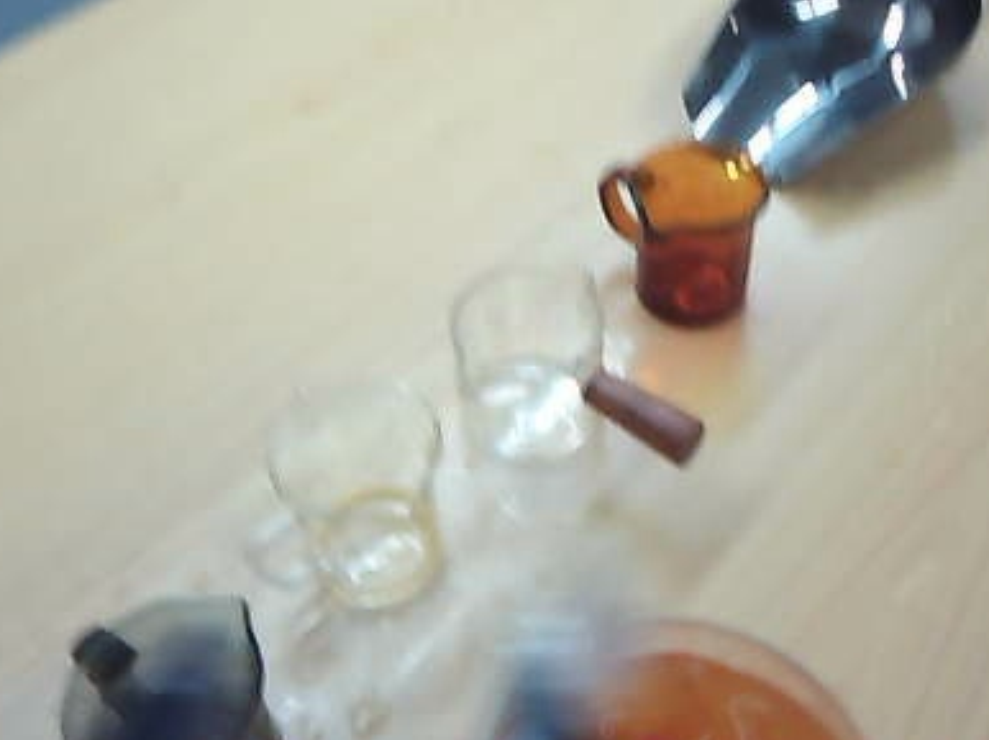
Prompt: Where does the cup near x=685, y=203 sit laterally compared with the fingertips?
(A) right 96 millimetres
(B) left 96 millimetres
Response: A

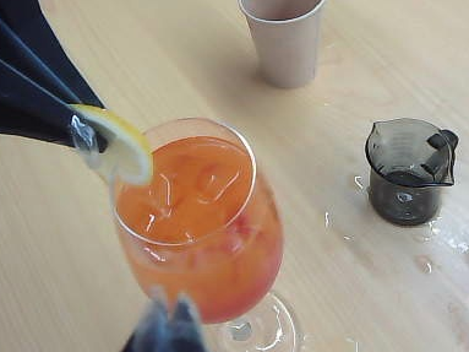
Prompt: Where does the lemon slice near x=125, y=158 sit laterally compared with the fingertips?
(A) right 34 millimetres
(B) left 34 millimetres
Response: B

